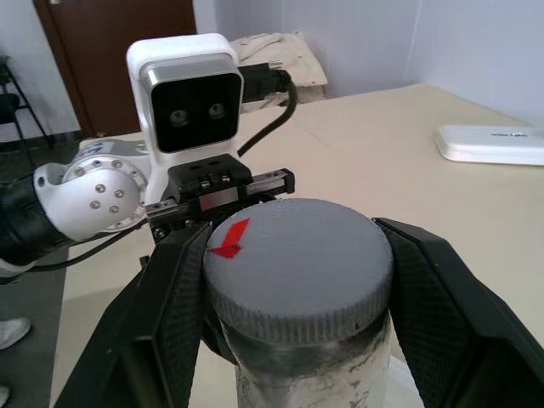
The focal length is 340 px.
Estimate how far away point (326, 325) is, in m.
0.07
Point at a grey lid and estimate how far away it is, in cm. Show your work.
Position in the image: (307, 280)
Edges: (205, 272), (392, 272)
Size in pixels = 392 - 205 = 187 px
Real size ≈ 4.4 cm
Depth = focal length * real size / size in pixels = 340 * 4.4 / 187 = 8.0 cm
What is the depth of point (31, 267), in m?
0.26
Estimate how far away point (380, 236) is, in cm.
8.6
